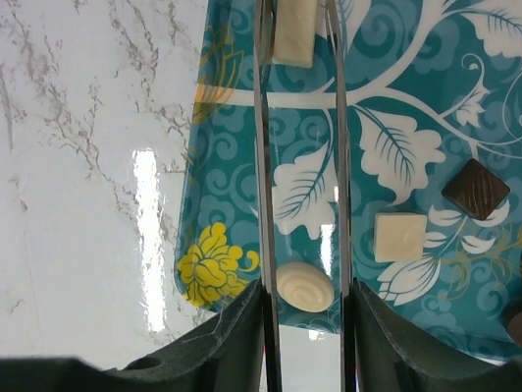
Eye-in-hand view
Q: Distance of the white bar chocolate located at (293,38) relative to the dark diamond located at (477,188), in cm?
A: 12.5
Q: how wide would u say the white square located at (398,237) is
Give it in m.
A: 0.028
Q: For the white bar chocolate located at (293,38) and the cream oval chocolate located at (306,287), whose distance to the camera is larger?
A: cream oval chocolate
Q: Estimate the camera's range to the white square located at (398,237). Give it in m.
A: 0.212
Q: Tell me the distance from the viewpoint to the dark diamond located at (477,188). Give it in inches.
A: 8.3
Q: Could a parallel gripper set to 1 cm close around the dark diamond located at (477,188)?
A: no
